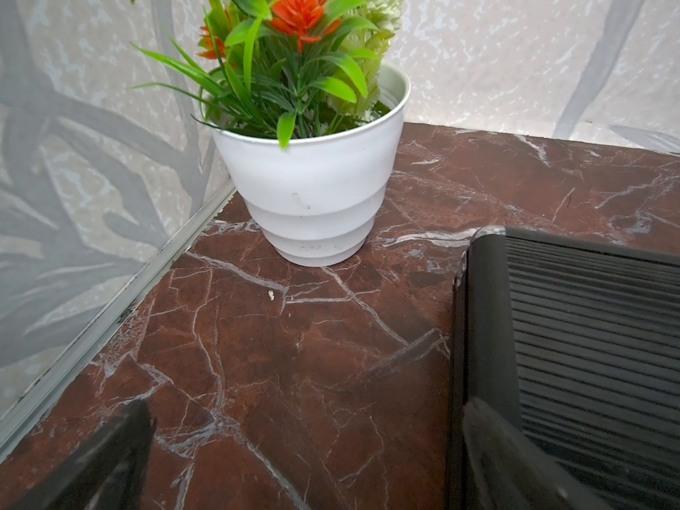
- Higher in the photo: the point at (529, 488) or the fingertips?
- The fingertips
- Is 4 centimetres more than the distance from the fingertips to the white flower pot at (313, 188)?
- No
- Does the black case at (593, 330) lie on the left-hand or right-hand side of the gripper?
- Right
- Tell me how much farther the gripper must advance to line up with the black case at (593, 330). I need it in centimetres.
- 3.3 centimetres
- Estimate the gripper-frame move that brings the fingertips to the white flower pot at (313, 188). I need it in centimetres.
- 0.4 centimetres left, 4.7 centimetres up, 9.4 centimetres forward
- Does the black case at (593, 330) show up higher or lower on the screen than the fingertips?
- Higher
